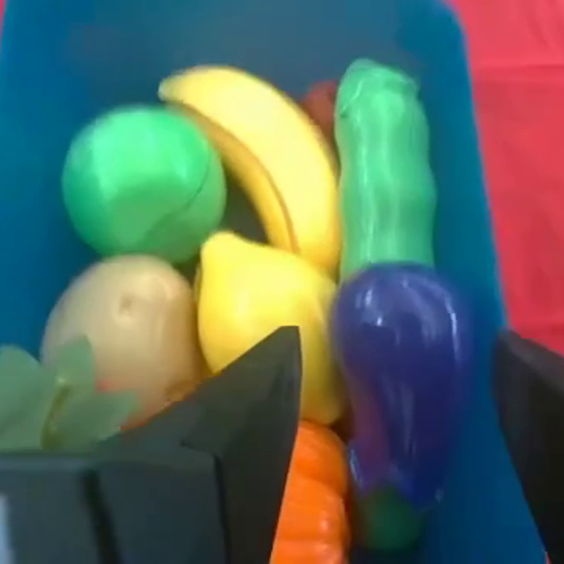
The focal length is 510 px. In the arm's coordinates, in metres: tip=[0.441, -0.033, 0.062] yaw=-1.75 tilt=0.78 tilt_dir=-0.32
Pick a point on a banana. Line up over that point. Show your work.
Banana: at (278, 155)
Where the gripper would land: (380, 378)
Offset right in the picture ≈ -0.029 m
Offset up in the picture ≈ 0.075 m
Picture right, in the arm's axes = (cos(yaw), sin(yaw)) = (cos(-1.75), sin(-1.75)) = (-0.178, -0.984)
Picture up, in the arm's axes = (-sin(yaw), cos(yaw)) = (0.984, -0.178)
Move = offset right × picture right + offset up × picture up = -0.029 × (-0.178, -0.984) + 0.075 × (0.984, -0.178) = (0.079, 0.015) m
New position = tip + move = (0.441, -0.033) + (0.079, 0.015) = (0.520, -0.018) m
Length of the move = √(0.079² + 0.015²) = 0.080 m
Already lined up (within 0.02 m)? 0.080 ≥ 0.02, so no
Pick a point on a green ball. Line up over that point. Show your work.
Green ball: at (143, 180)
Where the gripper would land: (380, 378)
Offset right in the picture ≈ -0.066 m
Offset up in the picture ≈ 0.056 m
Picture right, in the arm's axes = (cos(yaw), sin(yaw)) = (cos(-1.75), sin(-1.75)) = (-0.178, -0.984)
Picture up, in the arm's axes = (-sin(yaw), cos(yaw)) = (0.984, -0.178)
Move = offset right × picture right + offset up × picture up = -0.066 × (-0.178, -0.984) + 0.056 × (0.984, -0.178) = (0.067, 0.055) m
New position = tip + move = (0.441, -0.033) + (0.067, 0.055) = (0.508, 0.022) m
Length of the move = √(0.067² + 0.055²) = 0.087 m
Already lined up (within 0.02 m)? 0.087 ≥ 0.02, so no
